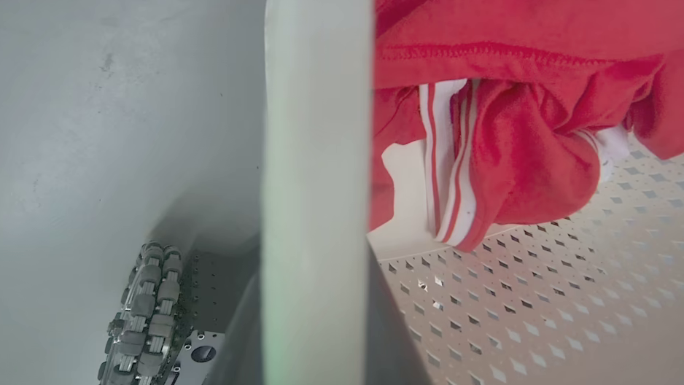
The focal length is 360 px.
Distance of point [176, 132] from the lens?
40.6 centimeters
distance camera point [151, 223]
44.1 centimeters
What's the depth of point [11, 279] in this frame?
41.5 centimeters
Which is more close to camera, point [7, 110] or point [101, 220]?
Point [7, 110]
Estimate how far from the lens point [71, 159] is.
38.0 centimeters
